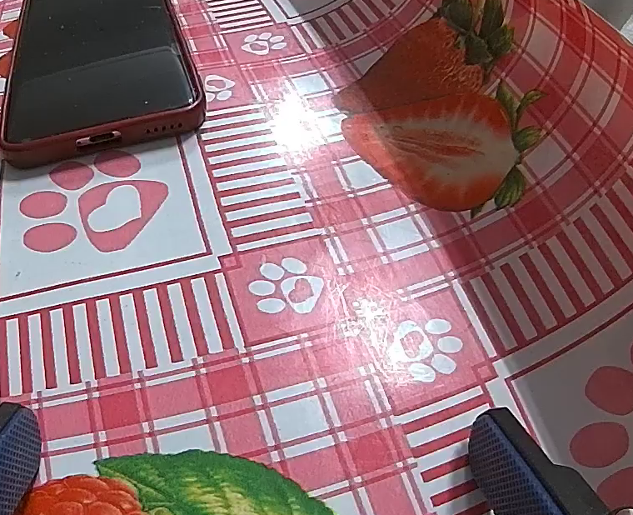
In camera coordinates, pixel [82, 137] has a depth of 152 millimeters.
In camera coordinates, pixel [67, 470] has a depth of 98 millimeters.
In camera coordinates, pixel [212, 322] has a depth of 126 millimeters.
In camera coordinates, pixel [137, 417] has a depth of 109 millimeters.
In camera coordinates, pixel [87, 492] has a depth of 96 millimeters.
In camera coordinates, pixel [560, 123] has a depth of 139 millimeters.
